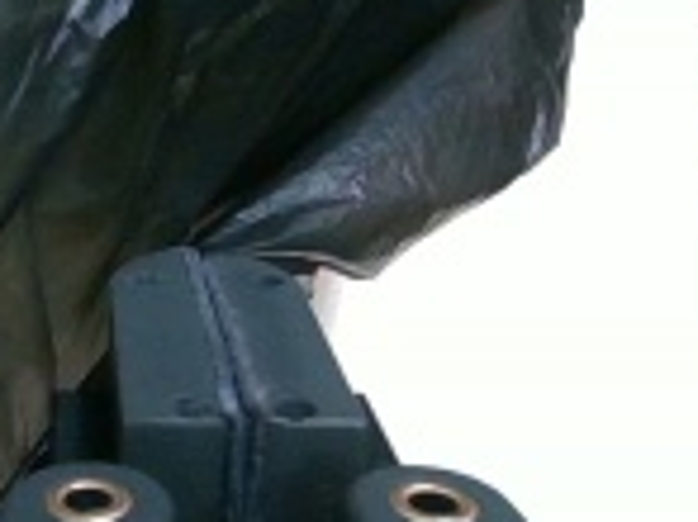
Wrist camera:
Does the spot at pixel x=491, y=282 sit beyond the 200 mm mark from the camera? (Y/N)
Y
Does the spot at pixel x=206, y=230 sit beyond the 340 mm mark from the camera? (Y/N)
N
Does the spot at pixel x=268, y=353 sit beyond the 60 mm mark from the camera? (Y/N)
Y
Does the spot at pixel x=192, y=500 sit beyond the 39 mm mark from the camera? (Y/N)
Y
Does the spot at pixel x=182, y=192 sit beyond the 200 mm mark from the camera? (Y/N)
N
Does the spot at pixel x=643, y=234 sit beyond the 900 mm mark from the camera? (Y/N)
N
